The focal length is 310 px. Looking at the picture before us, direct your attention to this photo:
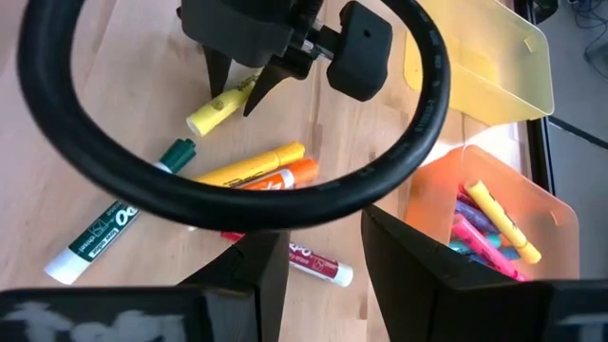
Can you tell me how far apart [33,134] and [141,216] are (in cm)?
8.8

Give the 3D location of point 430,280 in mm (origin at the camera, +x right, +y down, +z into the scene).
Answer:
(27, 24, 64)

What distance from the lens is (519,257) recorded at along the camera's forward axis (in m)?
0.355

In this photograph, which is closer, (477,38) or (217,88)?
(217,88)

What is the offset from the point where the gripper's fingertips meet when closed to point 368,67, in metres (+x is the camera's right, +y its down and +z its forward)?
(0.031, -0.082, 0.086)

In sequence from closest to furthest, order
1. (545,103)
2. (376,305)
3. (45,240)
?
1. (45,240)
2. (376,305)
3. (545,103)

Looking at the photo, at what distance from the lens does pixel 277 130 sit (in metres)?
0.284

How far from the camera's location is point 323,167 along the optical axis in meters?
0.296

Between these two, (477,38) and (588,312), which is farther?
(477,38)

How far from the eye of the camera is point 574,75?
7.849 feet

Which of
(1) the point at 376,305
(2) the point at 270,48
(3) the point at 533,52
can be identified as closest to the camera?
(2) the point at 270,48

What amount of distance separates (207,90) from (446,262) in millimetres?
243

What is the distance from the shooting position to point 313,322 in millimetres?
259

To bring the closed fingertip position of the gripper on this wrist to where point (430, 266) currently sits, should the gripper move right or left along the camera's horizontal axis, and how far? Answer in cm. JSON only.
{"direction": "right", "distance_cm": 1.7}

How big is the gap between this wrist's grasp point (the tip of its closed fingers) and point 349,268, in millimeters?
173

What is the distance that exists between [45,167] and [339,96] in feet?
0.833

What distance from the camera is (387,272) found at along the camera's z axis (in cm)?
8.6

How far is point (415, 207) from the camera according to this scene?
1.033 ft

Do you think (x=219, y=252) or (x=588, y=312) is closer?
(x=588, y=312)

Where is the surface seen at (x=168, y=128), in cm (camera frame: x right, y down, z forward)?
(-10.6, -3.1, 24.4)

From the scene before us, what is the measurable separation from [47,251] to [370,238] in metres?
0.209

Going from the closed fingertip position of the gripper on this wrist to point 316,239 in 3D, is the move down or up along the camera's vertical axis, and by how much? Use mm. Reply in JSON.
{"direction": "down", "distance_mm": 45}

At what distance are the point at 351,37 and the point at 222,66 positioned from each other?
102mm

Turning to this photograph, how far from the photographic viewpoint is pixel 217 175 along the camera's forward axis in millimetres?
236

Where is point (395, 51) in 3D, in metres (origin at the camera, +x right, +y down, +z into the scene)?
(0.114, -0.142, 0.375)

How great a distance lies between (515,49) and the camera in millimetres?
425

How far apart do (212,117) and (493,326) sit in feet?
0.767
